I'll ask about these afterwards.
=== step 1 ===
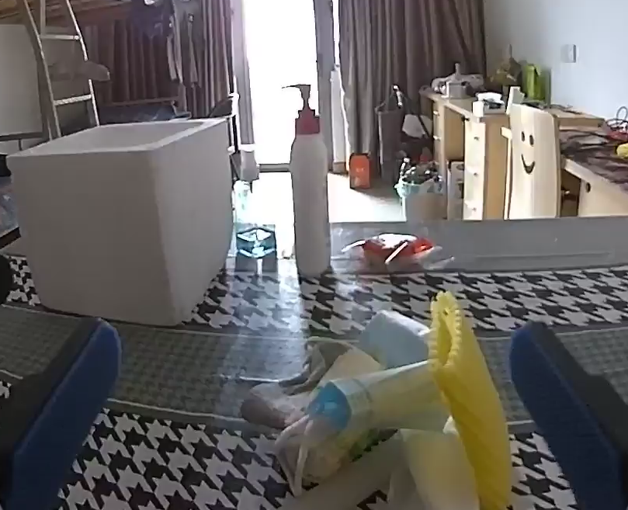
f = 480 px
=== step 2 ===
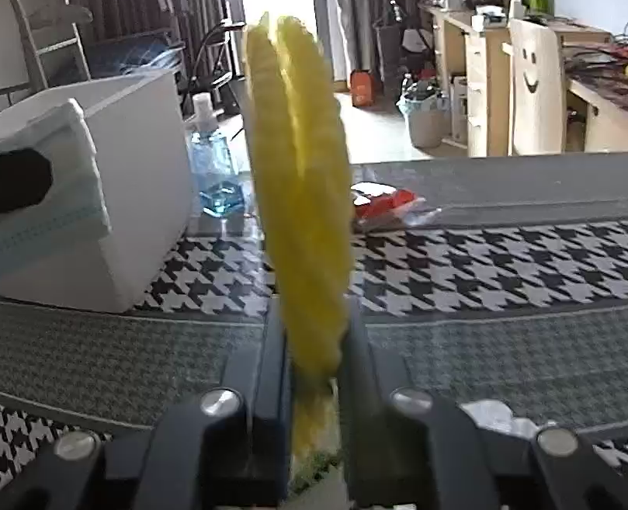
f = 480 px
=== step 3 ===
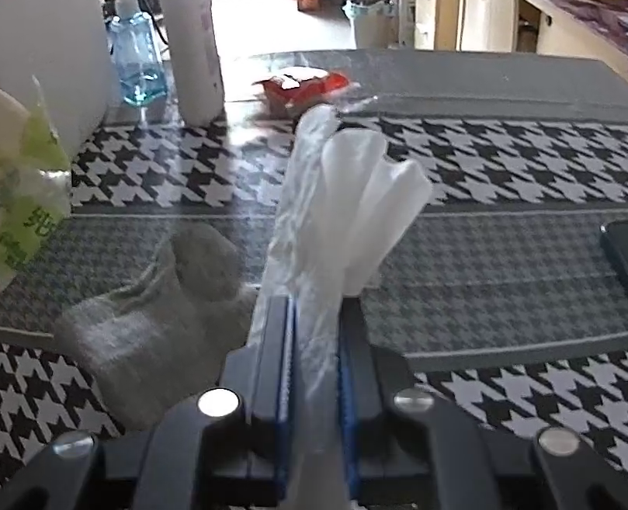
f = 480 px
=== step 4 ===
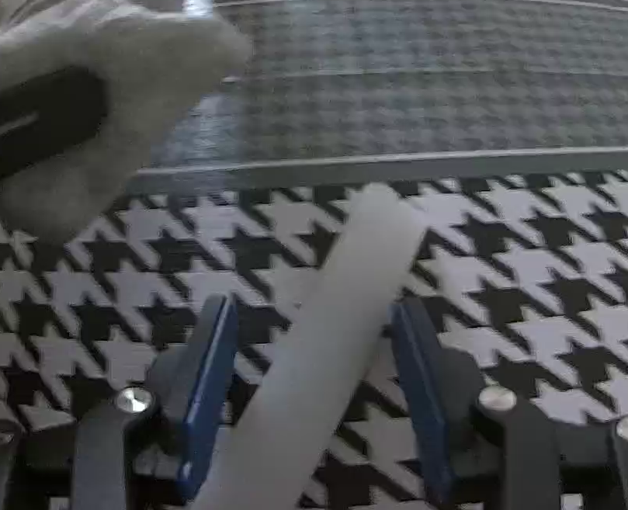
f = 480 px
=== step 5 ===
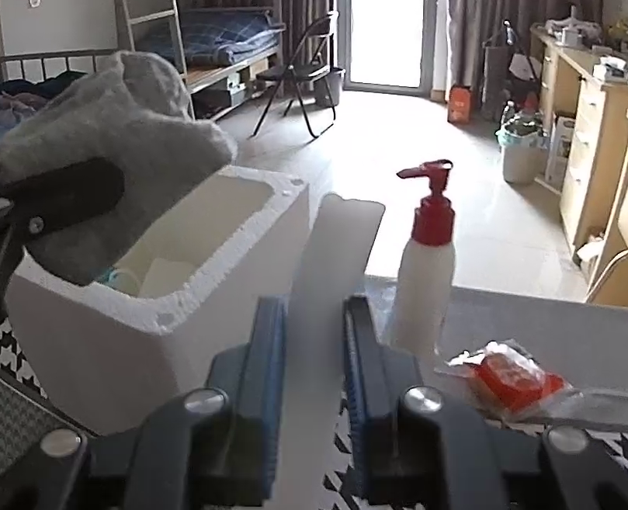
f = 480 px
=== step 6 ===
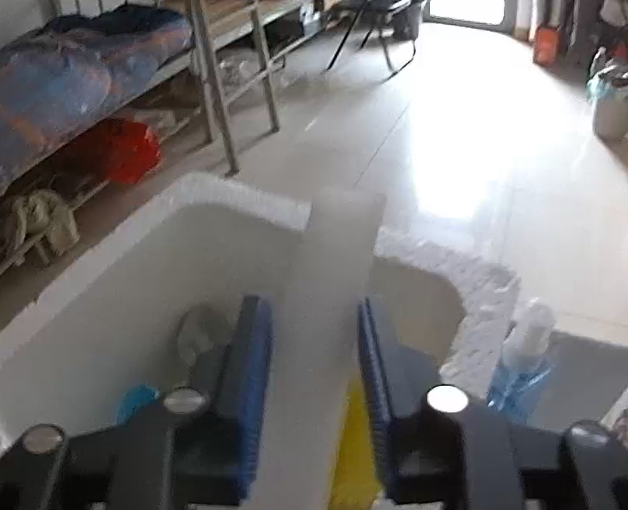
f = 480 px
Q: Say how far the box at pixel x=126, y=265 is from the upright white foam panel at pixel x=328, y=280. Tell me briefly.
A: 12.0 centimetres or so.
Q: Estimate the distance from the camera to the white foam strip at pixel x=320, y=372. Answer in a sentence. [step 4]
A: The camera is 12.4 centimetres from the white foam strip at pixel x=320, y=372.
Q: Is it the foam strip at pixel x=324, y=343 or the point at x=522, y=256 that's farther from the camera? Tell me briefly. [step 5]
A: The point at x=522, y=256, by depth.
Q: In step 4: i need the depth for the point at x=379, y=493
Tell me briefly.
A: Around 10.9 centimetres.
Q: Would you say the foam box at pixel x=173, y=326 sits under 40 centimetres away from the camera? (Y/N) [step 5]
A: Y
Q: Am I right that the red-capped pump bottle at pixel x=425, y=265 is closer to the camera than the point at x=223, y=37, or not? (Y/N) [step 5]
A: Y
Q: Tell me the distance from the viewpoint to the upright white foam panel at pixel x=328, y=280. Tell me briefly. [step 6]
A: Depth: 12.8 centimetres.
